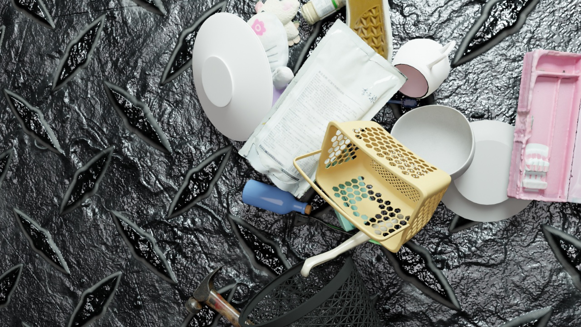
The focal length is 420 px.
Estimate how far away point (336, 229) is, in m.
0.770
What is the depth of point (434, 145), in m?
0.656
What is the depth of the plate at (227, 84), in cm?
74.6
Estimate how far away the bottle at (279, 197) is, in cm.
78.8
